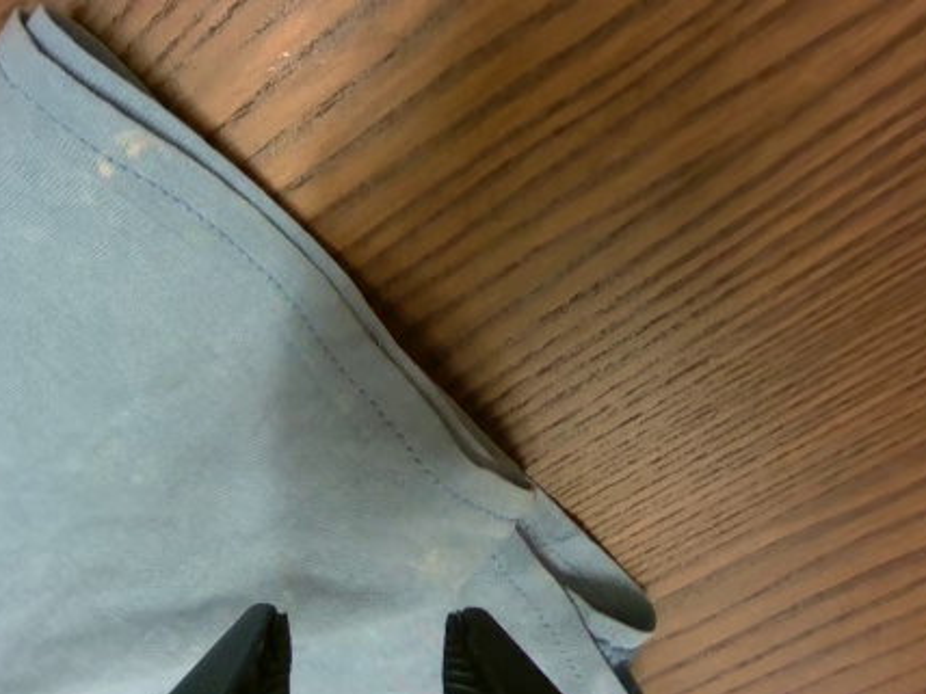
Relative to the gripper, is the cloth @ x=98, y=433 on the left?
yes

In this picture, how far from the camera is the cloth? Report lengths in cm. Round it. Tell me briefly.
About 17 cm from the camera.

